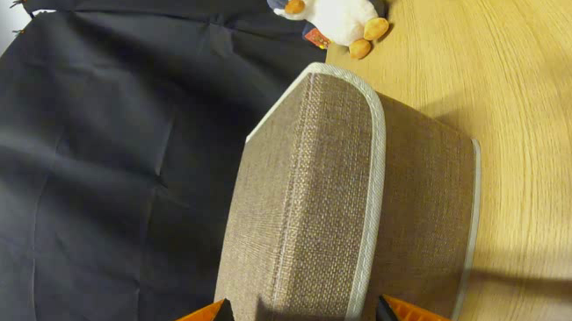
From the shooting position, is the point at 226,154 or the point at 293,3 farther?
the point at 226,154

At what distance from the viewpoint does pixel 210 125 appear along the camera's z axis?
904 mm

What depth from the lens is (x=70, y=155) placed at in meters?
0.75

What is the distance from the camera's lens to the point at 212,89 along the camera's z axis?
94.7 cm

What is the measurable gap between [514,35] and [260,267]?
335 mm

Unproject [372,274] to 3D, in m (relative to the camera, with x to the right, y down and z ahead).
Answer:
(0.052, 0.080, 0.158)

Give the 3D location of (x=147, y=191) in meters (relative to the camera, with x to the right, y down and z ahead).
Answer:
(-0.417, 0.098, 0.790)

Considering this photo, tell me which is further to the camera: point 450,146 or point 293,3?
point 293,3

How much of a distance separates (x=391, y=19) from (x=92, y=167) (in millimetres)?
908

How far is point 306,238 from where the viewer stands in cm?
14.4

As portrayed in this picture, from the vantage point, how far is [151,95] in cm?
86.8

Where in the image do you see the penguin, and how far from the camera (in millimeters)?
(329, 10), 434 millimeters

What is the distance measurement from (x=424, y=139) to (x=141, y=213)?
2.630 feet

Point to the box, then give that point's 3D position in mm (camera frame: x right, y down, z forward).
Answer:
[339, 226], at (29, 41, 151)

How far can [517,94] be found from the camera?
0.635ft

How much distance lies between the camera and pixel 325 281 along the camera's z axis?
14.0 centimetres

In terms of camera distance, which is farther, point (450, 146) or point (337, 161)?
point (450, 146)

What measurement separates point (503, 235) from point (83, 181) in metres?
0.99

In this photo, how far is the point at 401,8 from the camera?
1.350 ft

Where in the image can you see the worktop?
(540, 77)
